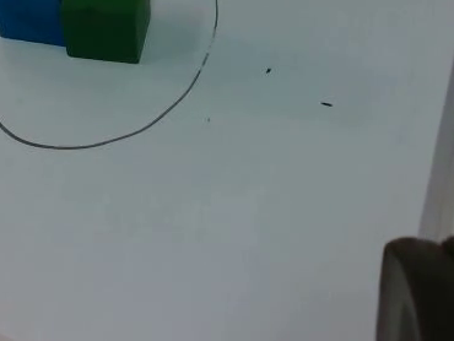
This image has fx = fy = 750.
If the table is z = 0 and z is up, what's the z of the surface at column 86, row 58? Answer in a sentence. It's 0 millimetres up.
